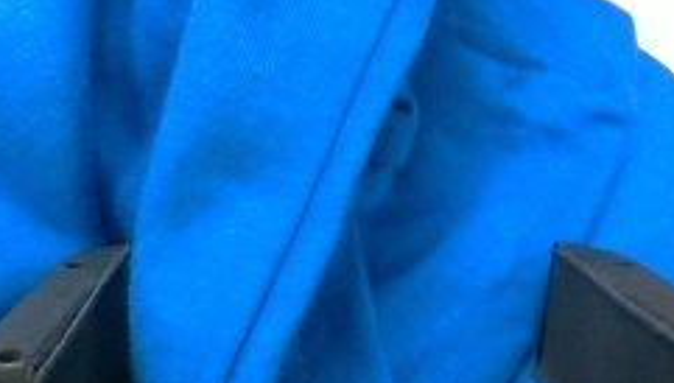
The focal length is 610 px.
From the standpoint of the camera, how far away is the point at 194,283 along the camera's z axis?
8.1 cm

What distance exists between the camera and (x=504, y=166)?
0.11 metres

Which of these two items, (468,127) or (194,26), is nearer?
(194,26)

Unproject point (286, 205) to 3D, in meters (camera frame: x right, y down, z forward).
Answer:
(-0.007, 0.002, 0.082)

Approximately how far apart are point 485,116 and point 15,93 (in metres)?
0.08

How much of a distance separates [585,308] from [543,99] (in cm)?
4.2

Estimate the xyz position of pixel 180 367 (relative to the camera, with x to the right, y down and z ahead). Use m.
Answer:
(-0.021, 0.024, 0.079)

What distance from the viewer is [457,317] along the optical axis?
3.82 inches

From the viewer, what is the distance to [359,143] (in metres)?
0.08

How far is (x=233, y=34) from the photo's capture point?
8.2 centimetres

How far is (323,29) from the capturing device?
0.274ft

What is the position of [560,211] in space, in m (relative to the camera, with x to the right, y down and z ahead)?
(0.036, 0.003, 0.102)

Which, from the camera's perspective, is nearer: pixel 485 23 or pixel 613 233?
pixel 613 233

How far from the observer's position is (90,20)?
0.09 metres

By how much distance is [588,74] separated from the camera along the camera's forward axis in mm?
114

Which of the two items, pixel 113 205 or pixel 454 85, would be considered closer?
pixel 113 205

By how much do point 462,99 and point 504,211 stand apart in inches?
0.96

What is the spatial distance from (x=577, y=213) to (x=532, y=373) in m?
0.03

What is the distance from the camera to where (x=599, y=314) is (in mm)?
85

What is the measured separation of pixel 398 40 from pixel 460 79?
0.121 feet
